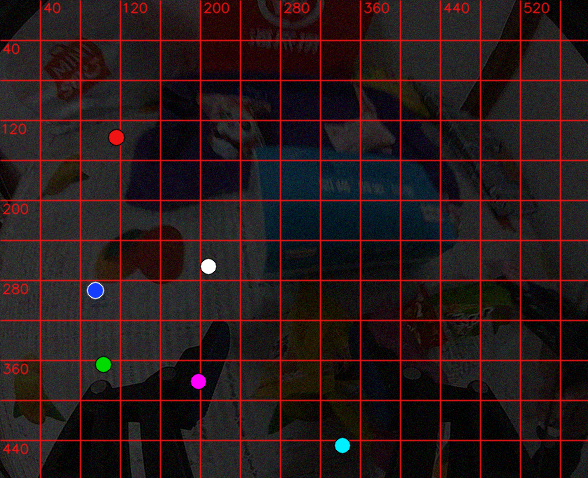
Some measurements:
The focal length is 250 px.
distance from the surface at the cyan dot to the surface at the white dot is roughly 6.5 inches
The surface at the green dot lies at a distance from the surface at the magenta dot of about 4.9 inches.
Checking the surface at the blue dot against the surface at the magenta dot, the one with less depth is the surface at the magenta dot.
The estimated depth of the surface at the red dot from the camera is 9.2 inches.
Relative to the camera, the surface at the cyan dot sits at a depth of 4.8 inches.
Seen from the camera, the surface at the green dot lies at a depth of 4.8 inches.
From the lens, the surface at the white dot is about 7.0 inches away.
